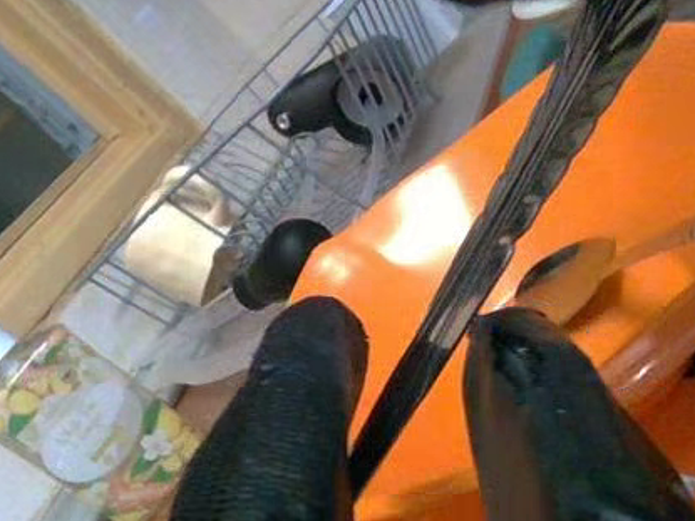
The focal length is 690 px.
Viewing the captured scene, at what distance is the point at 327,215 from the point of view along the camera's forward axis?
1.672 ft

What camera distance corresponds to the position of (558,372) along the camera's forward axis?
75 mm

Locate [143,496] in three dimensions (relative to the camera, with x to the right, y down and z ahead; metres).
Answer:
(-0.126, 0.146, 0.412)

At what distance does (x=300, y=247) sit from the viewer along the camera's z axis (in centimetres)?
40.3

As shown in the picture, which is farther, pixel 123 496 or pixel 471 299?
pixel 123 496

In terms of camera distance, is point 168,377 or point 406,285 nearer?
point 406,285

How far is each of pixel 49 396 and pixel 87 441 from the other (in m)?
0.035

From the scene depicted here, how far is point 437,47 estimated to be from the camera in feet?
1.957

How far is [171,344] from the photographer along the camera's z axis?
557 mm

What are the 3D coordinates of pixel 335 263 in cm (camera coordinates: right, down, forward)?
(-0.5, 0.2, 29.7)

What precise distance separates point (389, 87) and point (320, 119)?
0.098m

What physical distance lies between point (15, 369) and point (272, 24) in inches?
21.97

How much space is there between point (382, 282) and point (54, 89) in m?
0.550

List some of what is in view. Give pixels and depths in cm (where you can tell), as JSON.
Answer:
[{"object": "single utensil", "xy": [521, 198], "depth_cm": 8.7}, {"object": "spoon", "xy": [598, 260]}]

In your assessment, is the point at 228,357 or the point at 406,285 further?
the point at 228,357

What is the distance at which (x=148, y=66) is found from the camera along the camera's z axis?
2.376 feet

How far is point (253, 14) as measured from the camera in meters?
0.814

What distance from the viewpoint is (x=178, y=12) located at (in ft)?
2.560
